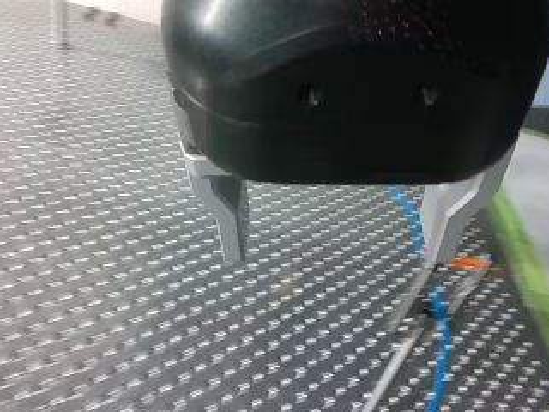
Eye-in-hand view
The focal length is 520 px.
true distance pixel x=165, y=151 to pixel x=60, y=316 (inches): 9.2
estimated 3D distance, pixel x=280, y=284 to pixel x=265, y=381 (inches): 3.8
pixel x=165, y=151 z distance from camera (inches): 21.8
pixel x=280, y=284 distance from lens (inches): 17.1
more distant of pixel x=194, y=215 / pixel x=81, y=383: pixel x=194, y=215
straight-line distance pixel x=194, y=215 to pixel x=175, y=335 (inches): 5.5
